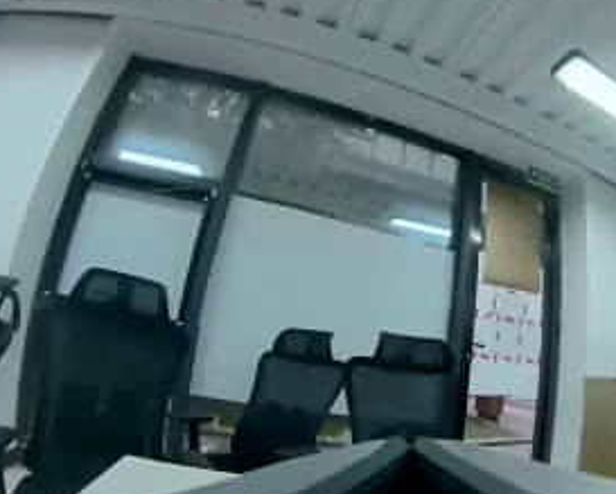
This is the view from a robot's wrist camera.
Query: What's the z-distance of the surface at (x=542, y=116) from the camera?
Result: approx. 201.6 centimetres
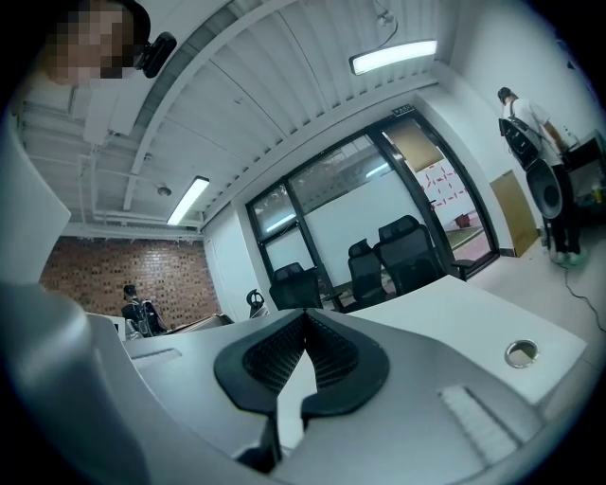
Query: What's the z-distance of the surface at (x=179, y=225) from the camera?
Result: approx. 231.4 centimetres
